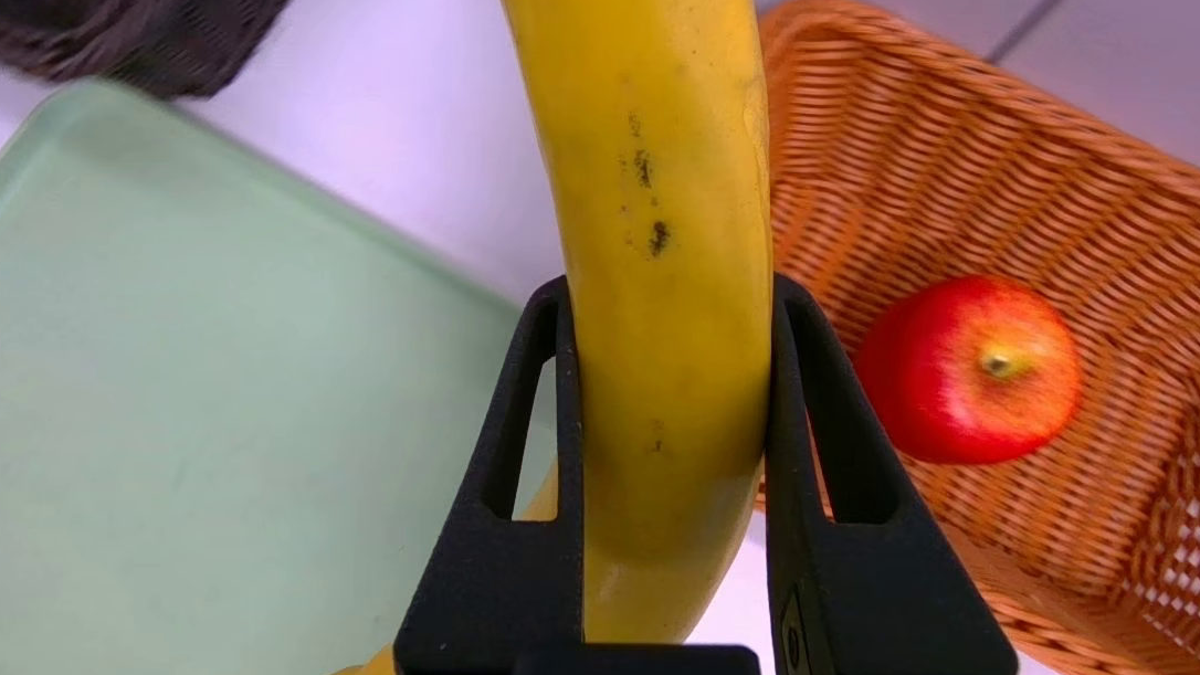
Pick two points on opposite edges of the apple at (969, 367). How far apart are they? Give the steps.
Physical size ≈ 6.9 cm
Edges: (933, 286), (1010, 459)
Apparent size = √((1010 − 933)² + (459 − 286)²) = 189 px
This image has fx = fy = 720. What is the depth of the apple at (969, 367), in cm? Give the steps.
Distance = focal length × physical size / apparent size = 720 × 6.9 / 189 = 26.3 cm
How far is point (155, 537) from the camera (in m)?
0.320
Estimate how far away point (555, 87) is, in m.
0.090
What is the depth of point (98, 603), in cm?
31.4
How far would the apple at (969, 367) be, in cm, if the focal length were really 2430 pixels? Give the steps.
Distance = focal length × physical size / apparent size = 2430 × 6.9 / 189 = 88.7 cm
